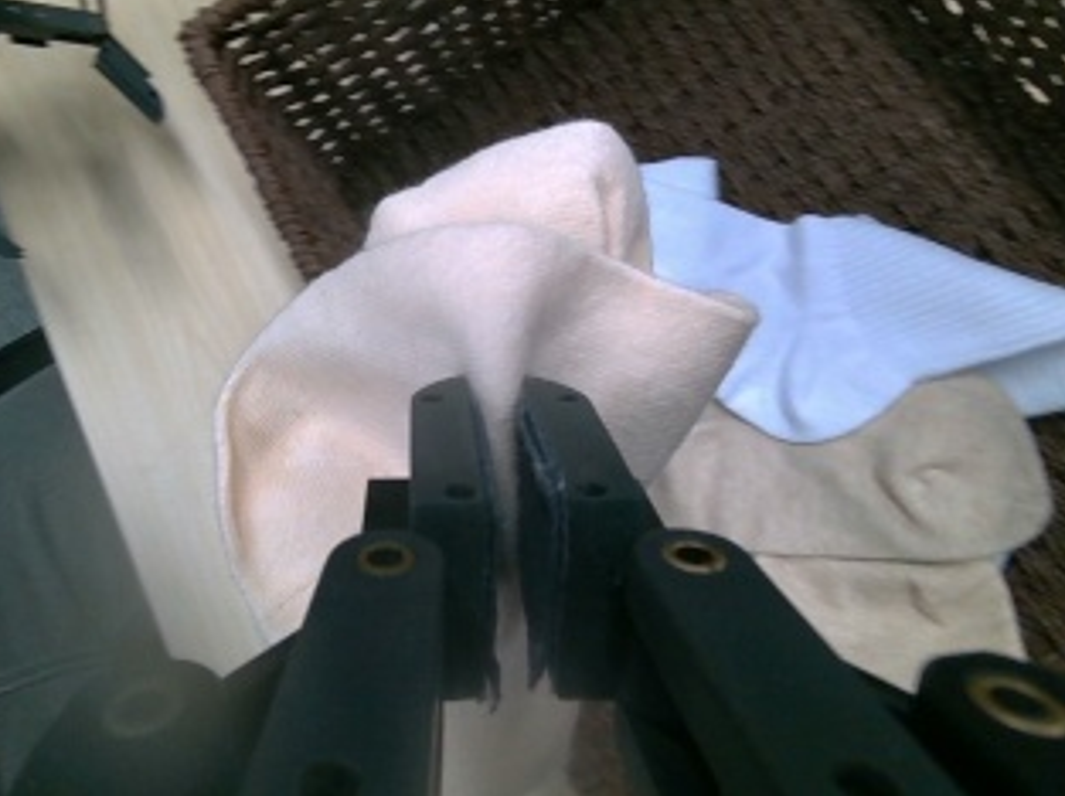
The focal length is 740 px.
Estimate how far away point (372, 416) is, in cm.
12.3
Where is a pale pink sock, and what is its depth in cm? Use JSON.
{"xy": [474, 311], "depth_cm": 9.6}
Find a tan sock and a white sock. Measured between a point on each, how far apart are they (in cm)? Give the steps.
Tan sock: pixel (882, 498), depth ≈ 24.6 cm
White sock: pixel (899, 318), depth ≈ 26.2 cm
Difference across the image ≈ 6.4 cm
Depth difference = 26.2 - 24.6 = 1.6 cm
Total distance = √(difference across the image² + depth difference²) = √(6.4² + 1.6²) = 6.6 cm
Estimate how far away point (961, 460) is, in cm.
23.8
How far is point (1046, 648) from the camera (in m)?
0.249
